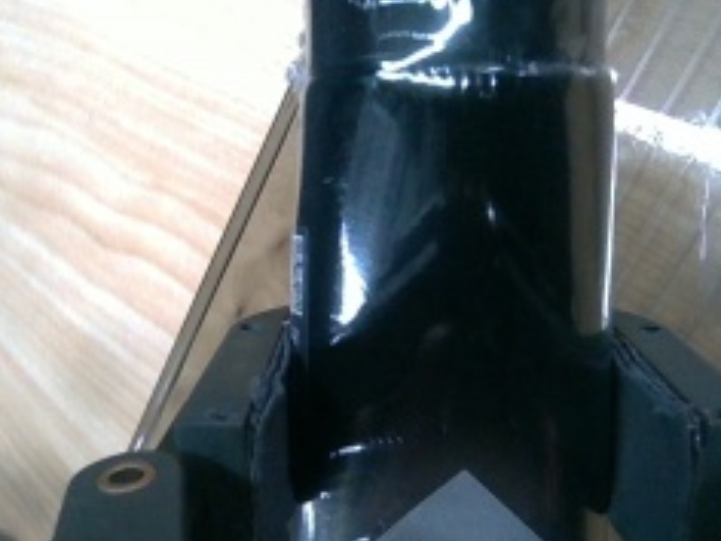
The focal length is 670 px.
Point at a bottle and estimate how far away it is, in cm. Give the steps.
Location: (453, 466)
Edge pixels: (291, 318), (606, 323)
Apparent size = √((606 - 291)² + (323 - 318)²) = 315 px
Real size ≈ 4.0 cm
Depth = focal length × real size / apparent size = 670 × 4.0 / 315 = 8.5 cm
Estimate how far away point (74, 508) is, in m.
0.062
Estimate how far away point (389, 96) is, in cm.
7.6
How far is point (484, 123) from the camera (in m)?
0.075
